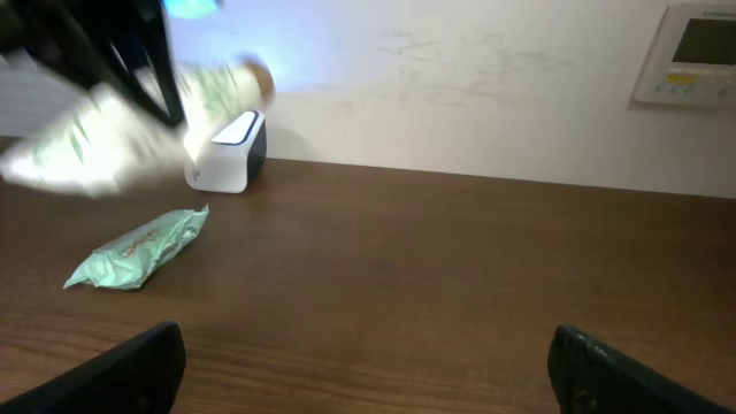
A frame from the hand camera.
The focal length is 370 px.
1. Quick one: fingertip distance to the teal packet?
About 314 millimetres straight-line.
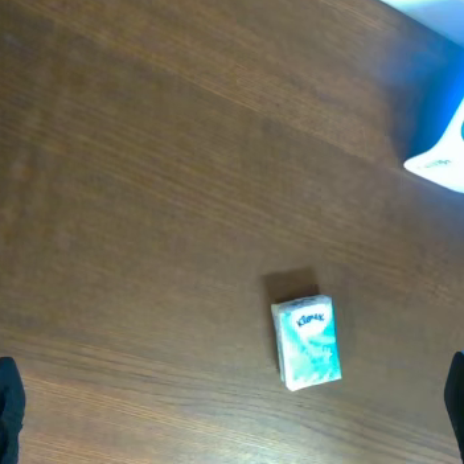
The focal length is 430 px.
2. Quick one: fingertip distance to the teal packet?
About 295 millimetres straight-line.
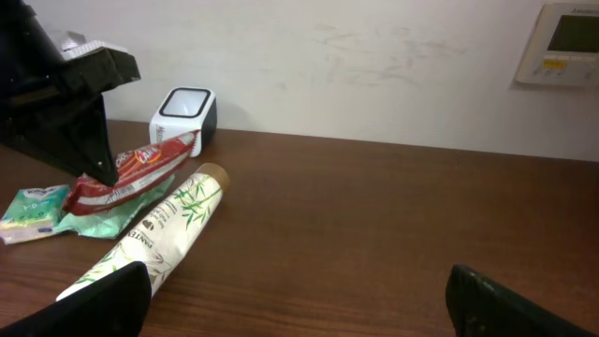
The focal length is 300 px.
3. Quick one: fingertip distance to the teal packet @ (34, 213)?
About 370 millimetres straight-line.
